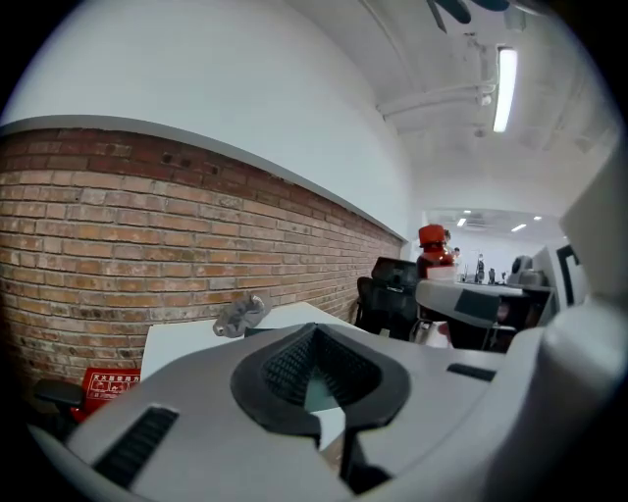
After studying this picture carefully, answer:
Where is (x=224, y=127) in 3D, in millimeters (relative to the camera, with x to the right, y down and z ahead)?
(-313, -429, 379)

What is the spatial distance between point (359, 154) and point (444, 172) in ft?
9.01

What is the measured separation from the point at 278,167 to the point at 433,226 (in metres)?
0.62

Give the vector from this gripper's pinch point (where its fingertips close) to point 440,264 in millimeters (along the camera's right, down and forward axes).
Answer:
(118, -40, 13)

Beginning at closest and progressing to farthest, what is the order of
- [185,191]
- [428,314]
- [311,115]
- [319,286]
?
[428,314], [185,191], [311,115], [319,286]

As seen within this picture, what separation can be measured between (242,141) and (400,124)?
260.7 centimetres

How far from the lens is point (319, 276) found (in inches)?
40.11

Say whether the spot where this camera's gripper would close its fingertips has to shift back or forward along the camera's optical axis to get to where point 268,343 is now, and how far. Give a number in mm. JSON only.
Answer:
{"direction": "back", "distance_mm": 32}

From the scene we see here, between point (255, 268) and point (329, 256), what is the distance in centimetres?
55.4

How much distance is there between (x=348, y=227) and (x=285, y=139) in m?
0.84

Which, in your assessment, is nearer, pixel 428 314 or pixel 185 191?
pixel 428 314

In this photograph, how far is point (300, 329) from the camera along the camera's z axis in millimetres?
98

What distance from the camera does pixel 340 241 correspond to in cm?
115.4

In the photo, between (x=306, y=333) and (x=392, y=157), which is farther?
(x=392, y=157)

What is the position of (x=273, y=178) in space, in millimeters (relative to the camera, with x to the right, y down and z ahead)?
(-208, -365, 693)

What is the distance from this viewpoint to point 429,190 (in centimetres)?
243.8

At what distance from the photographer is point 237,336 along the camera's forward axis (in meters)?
0.46

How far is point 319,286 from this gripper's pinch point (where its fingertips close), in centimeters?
94.3

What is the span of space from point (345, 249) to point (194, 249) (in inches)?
40.81

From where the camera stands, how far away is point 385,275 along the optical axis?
0.88m

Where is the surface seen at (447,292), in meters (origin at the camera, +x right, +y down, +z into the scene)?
(0.109, 0.034, 0.094)

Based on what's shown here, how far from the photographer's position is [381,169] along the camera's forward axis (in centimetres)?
133.0

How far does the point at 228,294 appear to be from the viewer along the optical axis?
1.944 ft

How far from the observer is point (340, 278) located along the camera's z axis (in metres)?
1.21

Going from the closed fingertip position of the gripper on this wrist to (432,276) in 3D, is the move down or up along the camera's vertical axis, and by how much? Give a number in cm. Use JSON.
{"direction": "up", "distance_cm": 2.8}

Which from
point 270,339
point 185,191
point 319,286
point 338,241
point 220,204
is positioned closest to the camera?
point 270,339

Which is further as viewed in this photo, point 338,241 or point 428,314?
point 338,241
